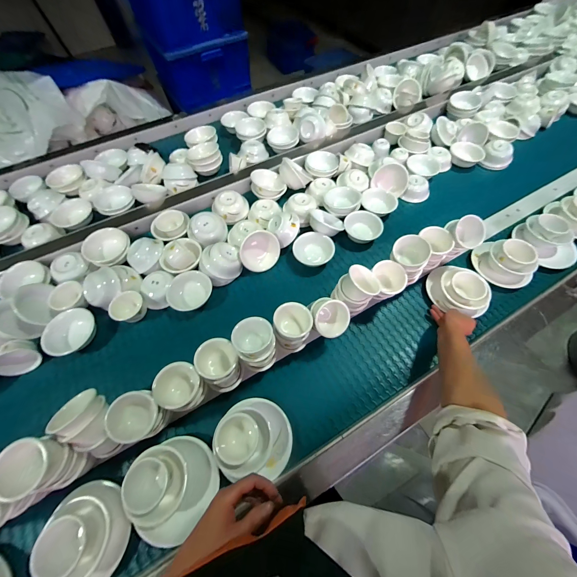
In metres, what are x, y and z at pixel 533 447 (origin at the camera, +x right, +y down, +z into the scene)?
(0.989, 0.643, 0.988)

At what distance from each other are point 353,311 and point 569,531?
2.449 feet

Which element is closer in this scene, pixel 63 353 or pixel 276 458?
pixel 276 458

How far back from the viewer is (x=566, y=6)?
1209mm

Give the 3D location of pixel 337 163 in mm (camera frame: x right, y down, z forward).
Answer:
(166, -418, 820)

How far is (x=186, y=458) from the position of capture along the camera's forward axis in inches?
18.40

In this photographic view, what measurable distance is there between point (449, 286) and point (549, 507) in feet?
2.00

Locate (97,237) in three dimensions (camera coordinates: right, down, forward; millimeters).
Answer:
(-525, -140, 673)

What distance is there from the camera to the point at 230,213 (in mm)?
757

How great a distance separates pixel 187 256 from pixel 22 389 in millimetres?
481

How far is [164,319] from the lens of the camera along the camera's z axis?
628 mm

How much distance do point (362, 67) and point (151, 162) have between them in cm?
96.4

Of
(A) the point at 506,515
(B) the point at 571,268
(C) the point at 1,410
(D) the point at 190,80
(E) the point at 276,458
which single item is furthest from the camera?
(D) the point at 190,80

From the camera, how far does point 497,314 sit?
2.010 feet

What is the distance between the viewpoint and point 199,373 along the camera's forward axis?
454mm

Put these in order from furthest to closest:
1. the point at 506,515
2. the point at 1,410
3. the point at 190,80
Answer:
the point at 190,80, the point at 1,410, the point at 506,515

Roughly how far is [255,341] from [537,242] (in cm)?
85.1

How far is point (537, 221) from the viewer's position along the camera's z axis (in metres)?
0.68

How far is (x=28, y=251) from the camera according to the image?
68.9cm

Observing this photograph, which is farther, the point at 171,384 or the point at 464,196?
the point at 464,196

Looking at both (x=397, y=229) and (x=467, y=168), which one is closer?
(x=397, y=229)

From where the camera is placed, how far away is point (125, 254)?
665 millimetres

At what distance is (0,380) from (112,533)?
431mm
